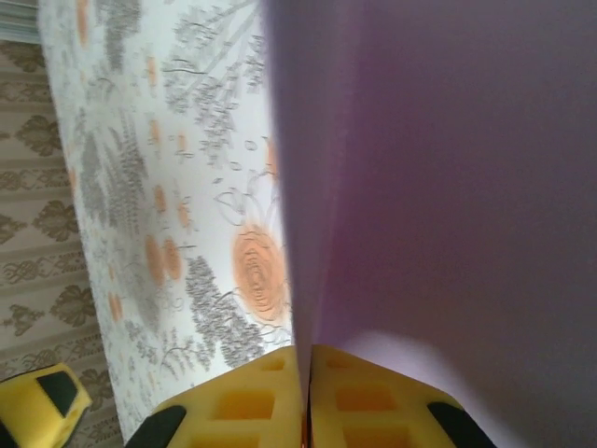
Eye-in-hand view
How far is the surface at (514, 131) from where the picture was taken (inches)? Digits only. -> 2.8
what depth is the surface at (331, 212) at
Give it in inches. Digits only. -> 4.5
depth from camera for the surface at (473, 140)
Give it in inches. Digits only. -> 3.0
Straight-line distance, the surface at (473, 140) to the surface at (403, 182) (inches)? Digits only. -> 0.8
